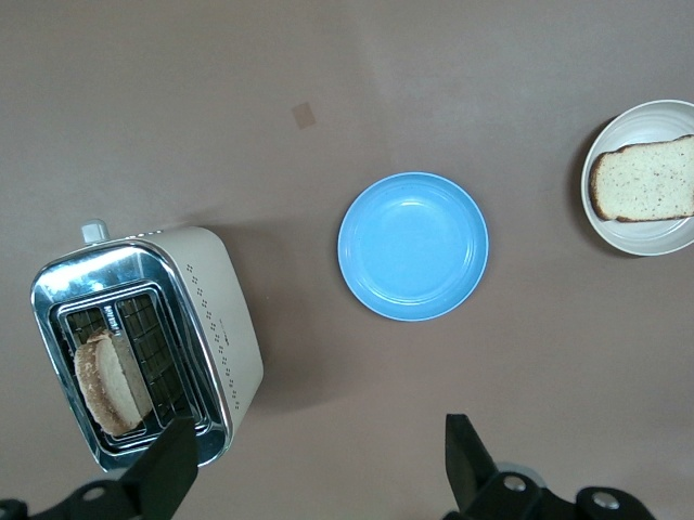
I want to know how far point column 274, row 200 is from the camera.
0.57 metres.
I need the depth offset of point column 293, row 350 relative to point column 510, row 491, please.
0.50 metres.
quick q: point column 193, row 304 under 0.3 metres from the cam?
No.
